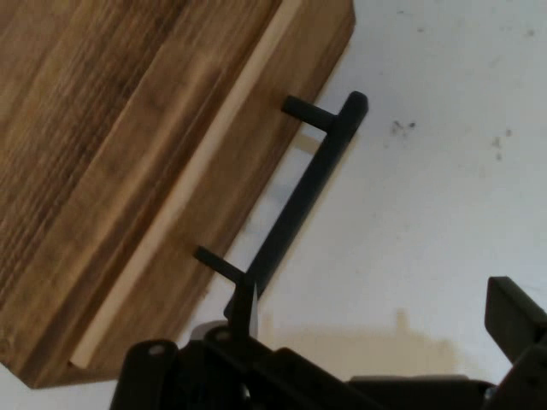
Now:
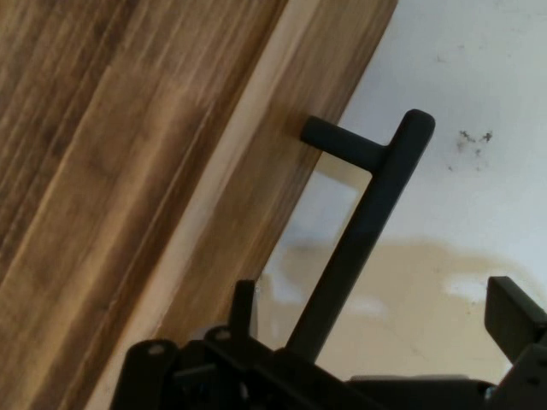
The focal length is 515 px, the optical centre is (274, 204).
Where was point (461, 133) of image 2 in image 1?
[394, 122]
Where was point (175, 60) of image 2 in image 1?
[205, 41]
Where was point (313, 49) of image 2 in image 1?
[290, 44]
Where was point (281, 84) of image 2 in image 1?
[269, 62]
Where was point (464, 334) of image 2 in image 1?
[389, 254]
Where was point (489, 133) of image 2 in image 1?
[413, 123]
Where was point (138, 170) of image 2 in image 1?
[178, 104]
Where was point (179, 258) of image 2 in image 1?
[199, 163]
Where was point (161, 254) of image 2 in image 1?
[188, 159]
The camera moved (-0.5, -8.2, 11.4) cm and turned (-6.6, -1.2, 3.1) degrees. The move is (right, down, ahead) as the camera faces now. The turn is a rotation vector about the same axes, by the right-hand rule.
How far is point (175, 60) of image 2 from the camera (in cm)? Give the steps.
Match in image 1: (205, 41)
Lens distortion: small
Corrected for the turn = (205, 41) rotated by (6.6, 1.2, -3.1) degrees = (202, -23)
Shift in y = -23 − 60 = -83 px
Pixels from centre = -23 − 204 = -227 px
Depth = (focal length × move down − pixels from centre × move ahead) ÷ shift = (515 × (-8.2) − (-227) × 11.4) ÷ (-83) = (-4223 − (-2587.8)) ÷ (-83) = -1635.2 ÷ (-83) = 19.7 cm
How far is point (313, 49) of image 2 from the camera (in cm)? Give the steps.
Match in image 1: (290, 44)
Lens distortion: small
Corrected for the turn = (290, 44) rotated by (6.6, 1.2, -3.1) degrees = (291, -25)
Shift in y = -25 − 49 = -74 px
Pixels from centre = -25 − 204 = -229 px
Depth = (focal length × move down − pixels from centre × move ahead) ÷ shift = (515 × (-8.2) − (-229) × 11.4) ÷ (-74) = (-4223 − (-2610.6)) ÷ (-74) = -1612.4 ÷ (-74) = 21.8 cm
